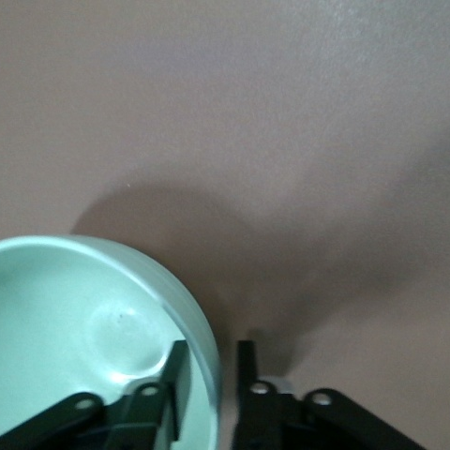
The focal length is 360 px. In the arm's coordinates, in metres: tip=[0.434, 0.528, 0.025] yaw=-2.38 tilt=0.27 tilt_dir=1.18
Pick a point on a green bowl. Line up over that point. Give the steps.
Green bowl: at (46, 319)
Spot straight below the gripper: (217, 352)
Gap right in the picture ≈ -0.090 m
Gap up in the picture ≈ 0.008 m
Picture right, in the arm's axes = (cos(yaw), sin(yaw)) = (cos(-2.38), sin(-2.38)) = (-0.724, -0.690)
Picture up, in the arm's axes = (-sin(yaw), cos(yaw)) = (0.690, -0.724)
Move = gap right × picture right + gap up × picture up = -0.090 × (-0.724, -0.690) + 0.008 × (0.690, -0.724) = (0.071, 0.056) m
New position = tip + move = (0.434, 0.528) + (0.071, 0.056) = (0.505, 0.584) m
Distance to move = √(0.071² + 0.056²) = 0.090 m
Lined up already (within 0.02 m)? 0.090 ≥ 0.02, so no
